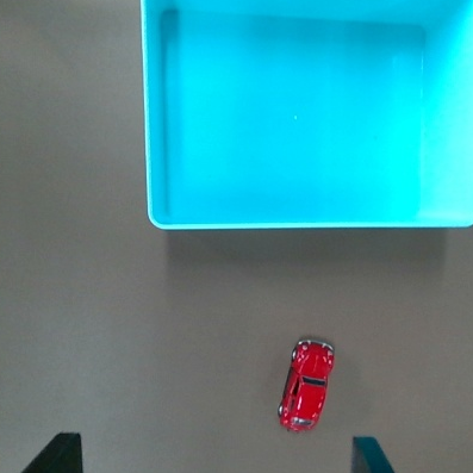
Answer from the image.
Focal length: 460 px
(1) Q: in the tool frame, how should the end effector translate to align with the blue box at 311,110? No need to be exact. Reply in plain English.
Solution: Roughly 8 cm to the right and 21 cm up.
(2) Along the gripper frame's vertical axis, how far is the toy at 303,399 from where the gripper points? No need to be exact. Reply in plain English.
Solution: In the end effector's frame, the vertical correction needed to align with the toy at 303,399 is 11 cm down.
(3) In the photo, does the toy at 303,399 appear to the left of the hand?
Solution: nope
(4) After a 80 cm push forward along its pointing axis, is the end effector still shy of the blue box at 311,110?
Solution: nope
